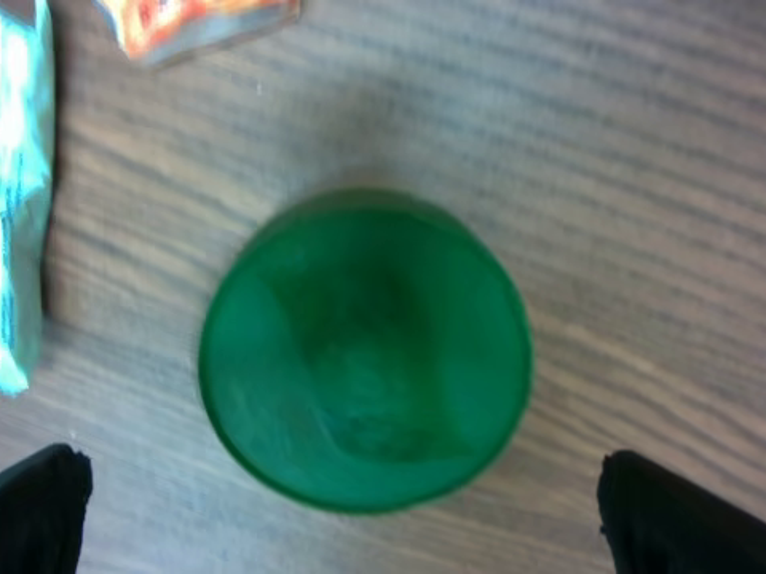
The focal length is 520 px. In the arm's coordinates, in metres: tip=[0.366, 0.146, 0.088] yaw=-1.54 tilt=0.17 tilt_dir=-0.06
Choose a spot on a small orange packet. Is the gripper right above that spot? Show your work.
Small orange packet: pixel (165, 29)
Spot straight below the gripper: (351, 315)
Error right in the image: about -0.050 m
Error up in the image: about 0.089 m
Image right, in the arm's axes = (cos(yaw), sin(yaw)) = (cos(-1.54), sin(-1.54)) = (0.031, -1.000)
Image up, in the arm's axes = (-sin(yaw), cos(yaw)) = (1.000, 0.031)
Move = error right * image right + error up * image up = -0.050 * (0.031, -1.000) + 0.089 * (1.000, 0.031) = (0.087, 0.053) m
New position = tip + move = (0.366, 0.146) + (0.087, 0.053) = (0.453, 0.199) m
Length of the move = sqrt(0.087^2 + 0.053^2) = 0.102 m
Lined up (within 0.02 m)? 0.102 >= 0.02, so no
